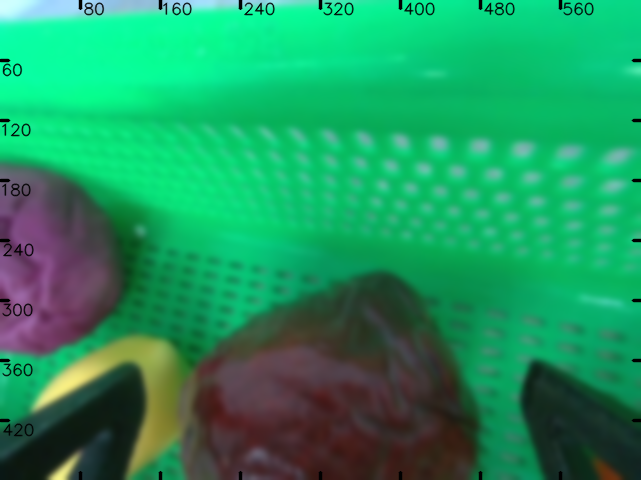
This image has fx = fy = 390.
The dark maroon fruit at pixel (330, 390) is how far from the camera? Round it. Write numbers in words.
eight centimetres
